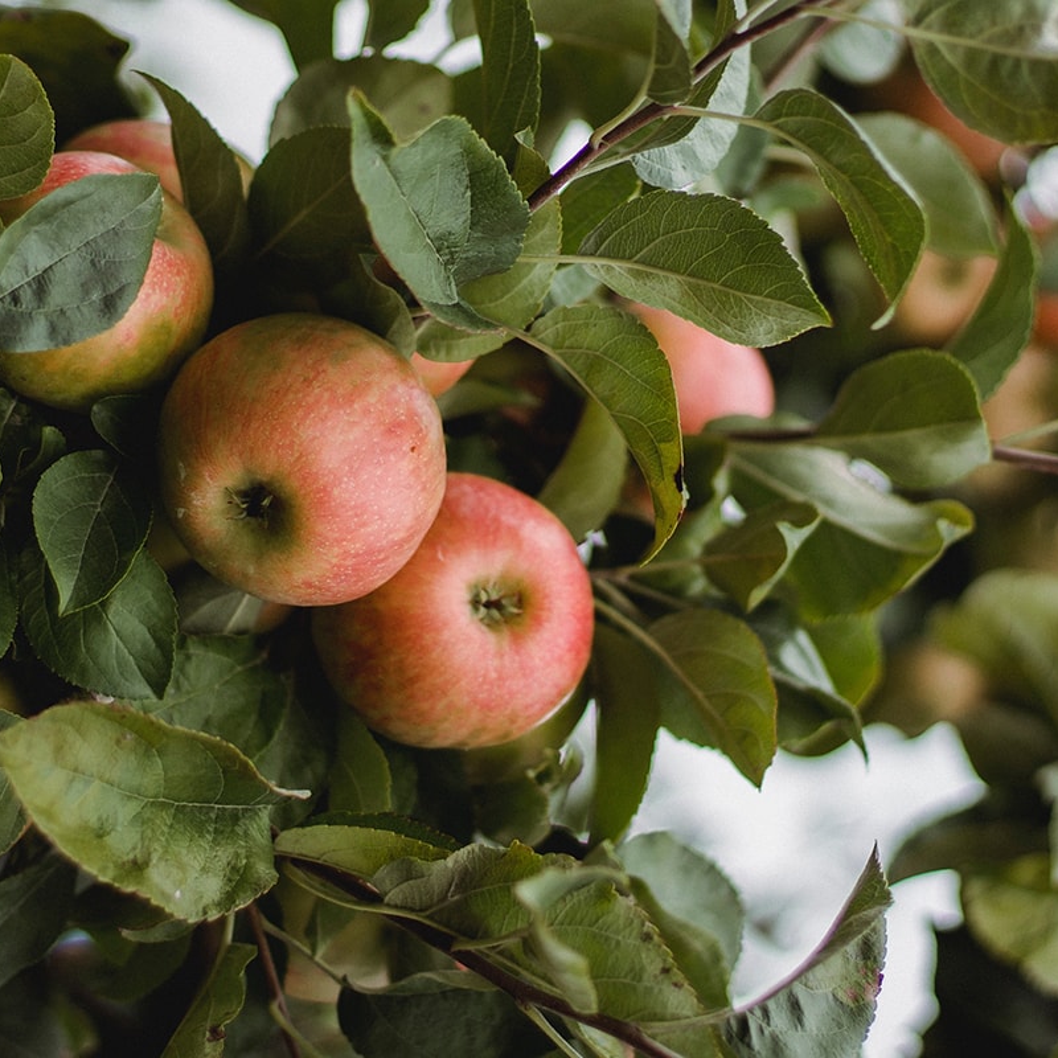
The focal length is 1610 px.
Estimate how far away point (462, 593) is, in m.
0.486
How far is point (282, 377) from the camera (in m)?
0.420
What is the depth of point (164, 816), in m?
0.420
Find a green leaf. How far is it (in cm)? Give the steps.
Pixel: (146, 806)
Opposite edges: (1, 734), (275, 873)
Size in the image = sqrt((275 - 1)**2 + (873 - 734)**2) = 307 px
Actual size ~ 7.9 cm
Depth = focal length * actual size / size in the image = 1610 * 7.9 / 307 = 41.4 cm
